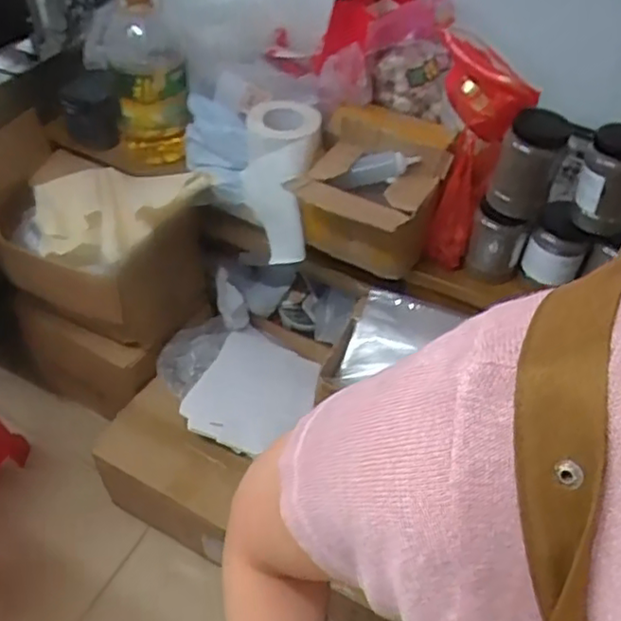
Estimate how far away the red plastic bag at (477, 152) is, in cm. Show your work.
Endpoints: (473, 36), (454, 269)
True size ≈ 38.7 cm
Size in pixels = sqrt((473 - 454)^2 + (269 - 36)^2) = 234 px
Focal length ≈ 650 px
Depth = focal length * true size / size in pixels = 650 * 38.7 / 234 = 107.5 cm
